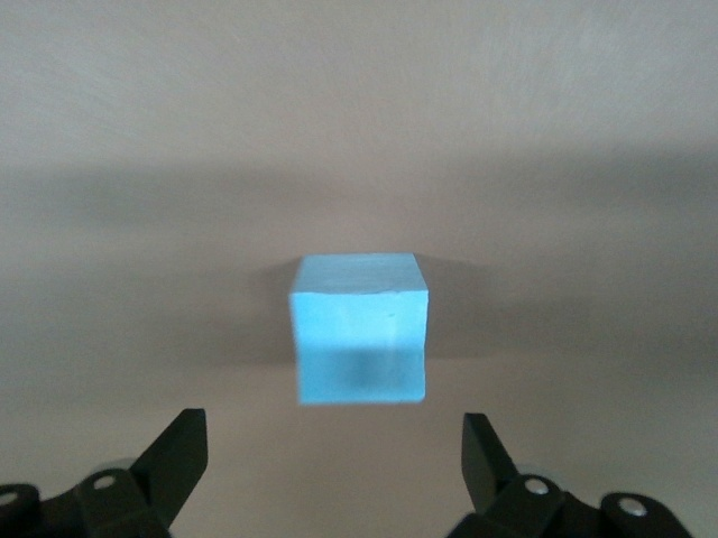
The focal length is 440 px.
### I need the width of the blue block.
0.057 metres

